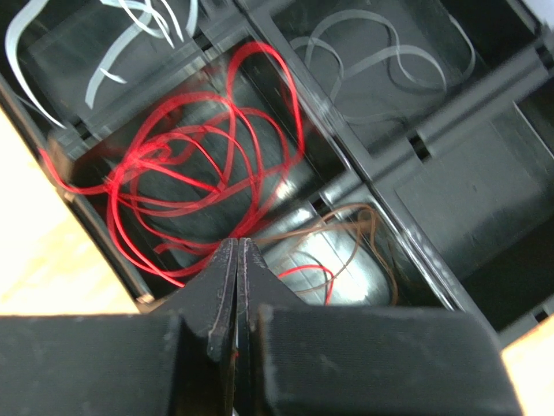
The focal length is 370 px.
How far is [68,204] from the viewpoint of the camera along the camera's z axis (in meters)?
0.251

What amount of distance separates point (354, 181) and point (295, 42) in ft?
0.449

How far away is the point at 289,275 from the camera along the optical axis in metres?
0.297

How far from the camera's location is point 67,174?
0.226 metres

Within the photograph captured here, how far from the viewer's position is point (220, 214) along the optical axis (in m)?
0.293

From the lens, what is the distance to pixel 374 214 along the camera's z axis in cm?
22.6

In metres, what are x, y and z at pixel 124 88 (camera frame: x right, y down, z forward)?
(-0.091, -0.072, 0.213)

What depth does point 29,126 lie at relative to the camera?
24.0 cm

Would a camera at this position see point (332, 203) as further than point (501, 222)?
No

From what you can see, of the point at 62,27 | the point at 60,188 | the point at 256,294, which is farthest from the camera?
the point at 62,27

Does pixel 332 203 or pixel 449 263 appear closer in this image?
pixel 332 203

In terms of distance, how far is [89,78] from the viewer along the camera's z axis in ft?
0.941

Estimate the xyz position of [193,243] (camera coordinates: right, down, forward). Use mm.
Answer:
(-67, 28, 291)

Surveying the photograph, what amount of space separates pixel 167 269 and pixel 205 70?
0.149 meters

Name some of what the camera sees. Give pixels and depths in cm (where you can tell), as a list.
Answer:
- red cable (171, 169)
- black divided box (427, 130): 21.8 cm

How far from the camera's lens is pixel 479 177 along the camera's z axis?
0.305 metres

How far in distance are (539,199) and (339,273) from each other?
0.165 meters

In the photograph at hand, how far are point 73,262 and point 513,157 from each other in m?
0.360
